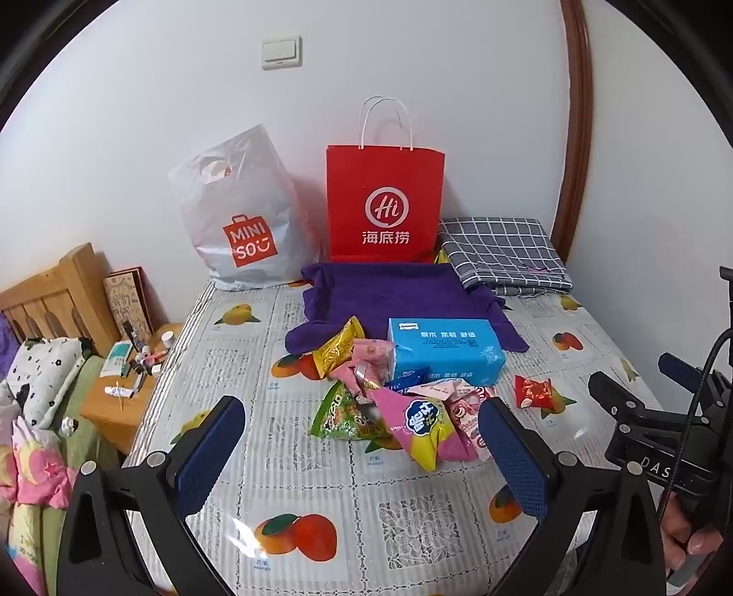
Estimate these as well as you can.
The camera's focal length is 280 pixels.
Give me the range from the camera to the point at (343,554). Report lengths in cm. Tell me briefly.
19.8 cm from the camera.
How much farther from the viewer is the point at (155,326) than the point at (482,124) (cm)? Tell me briefly.
By about 20.5 cm.
I want the depth gap: how far behind the point at (396,355) is the point at (177,254) (cm)? Answer in a sentence.
The point at (177,254) is farther by 29.3 cm.
From the camera, how far is the point at (434,290) (cm)? Tell me briefly.
Looks like 55.9 cm.
From where this photo was taken, how far away is the point at (512,258) (cm)? Answer in a sentence.
It's 59.5 cm away.
how far between the point at (343,554) and the point at (512,258)
Report lengths in cm. Tell me briefly.
66.1 cm or so.
